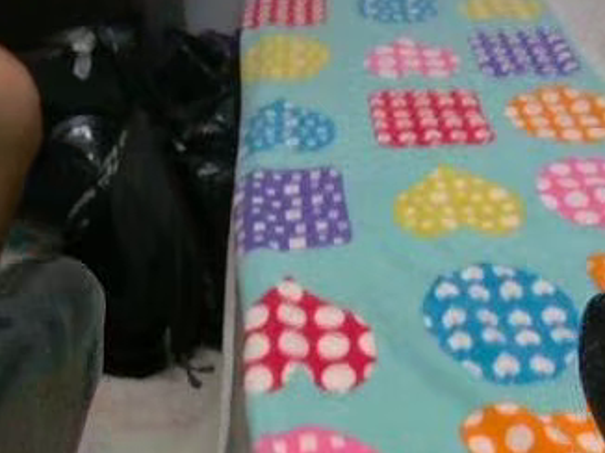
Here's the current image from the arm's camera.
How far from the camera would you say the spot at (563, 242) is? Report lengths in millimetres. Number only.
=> 698
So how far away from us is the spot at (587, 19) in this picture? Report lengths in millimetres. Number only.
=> 1126
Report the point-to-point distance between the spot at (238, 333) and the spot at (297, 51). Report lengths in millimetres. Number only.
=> 513
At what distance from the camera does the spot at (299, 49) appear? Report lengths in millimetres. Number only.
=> 1043
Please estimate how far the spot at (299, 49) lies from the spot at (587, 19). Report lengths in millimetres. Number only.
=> 437
